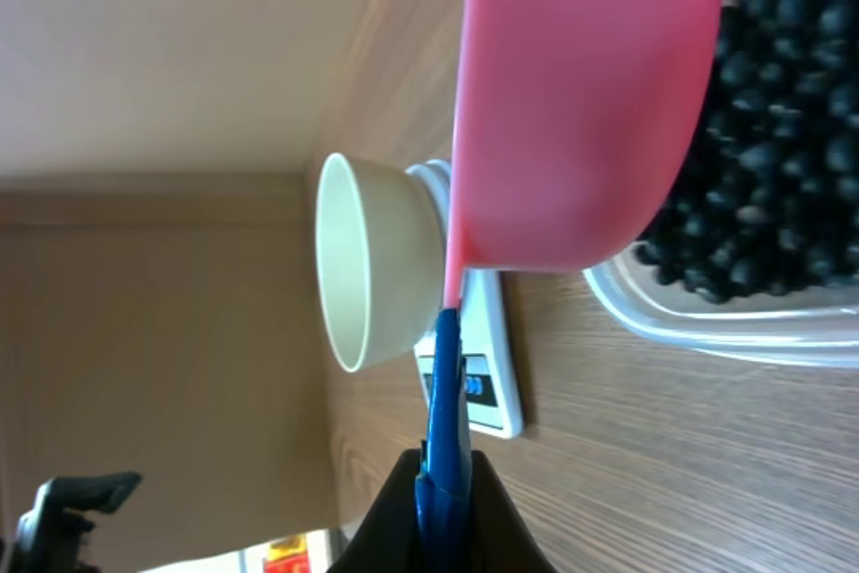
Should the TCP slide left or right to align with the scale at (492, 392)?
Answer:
It's right for the scale at (492, 392).
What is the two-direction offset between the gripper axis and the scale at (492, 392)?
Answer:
It's 3.1 centimetres to the right and 14.9 centimetres down.
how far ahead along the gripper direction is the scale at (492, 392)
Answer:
Looks like 22.9 centimetres.
